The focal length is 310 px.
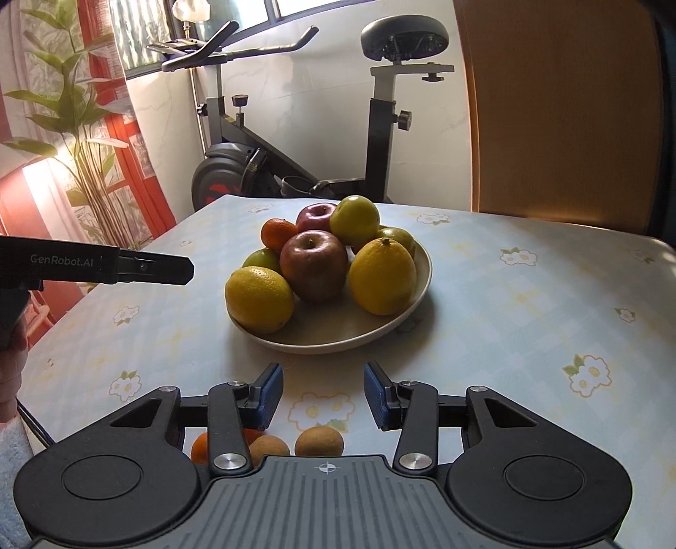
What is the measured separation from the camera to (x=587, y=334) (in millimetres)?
196

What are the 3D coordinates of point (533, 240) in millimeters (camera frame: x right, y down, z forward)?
(253, -67, 318)

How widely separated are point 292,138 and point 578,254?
3.728 ft

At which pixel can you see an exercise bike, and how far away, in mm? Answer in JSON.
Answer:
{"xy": [380, 127], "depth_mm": 711}

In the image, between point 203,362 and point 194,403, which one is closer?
point 194,403

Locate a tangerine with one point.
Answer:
(201,448)

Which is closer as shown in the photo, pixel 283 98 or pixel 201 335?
pixel 201 335

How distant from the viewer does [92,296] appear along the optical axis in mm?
432

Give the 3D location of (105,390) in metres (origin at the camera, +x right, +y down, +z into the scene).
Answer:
(-0.226, 0.099, 0.258)

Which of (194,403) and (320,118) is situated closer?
(194,403)

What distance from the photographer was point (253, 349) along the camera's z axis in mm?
272

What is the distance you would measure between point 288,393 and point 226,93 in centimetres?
136.2

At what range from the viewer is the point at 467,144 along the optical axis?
0.871 m

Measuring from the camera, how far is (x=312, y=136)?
1.111 metres

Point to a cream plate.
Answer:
[338, 342]

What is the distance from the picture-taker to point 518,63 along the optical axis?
26.4cm

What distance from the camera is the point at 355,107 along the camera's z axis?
0.961 m

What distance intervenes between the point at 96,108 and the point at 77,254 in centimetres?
85.1

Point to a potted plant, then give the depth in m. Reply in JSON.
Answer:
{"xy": [80, 127], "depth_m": 0.558}

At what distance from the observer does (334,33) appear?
795 mm

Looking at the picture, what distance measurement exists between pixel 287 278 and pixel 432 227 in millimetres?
215
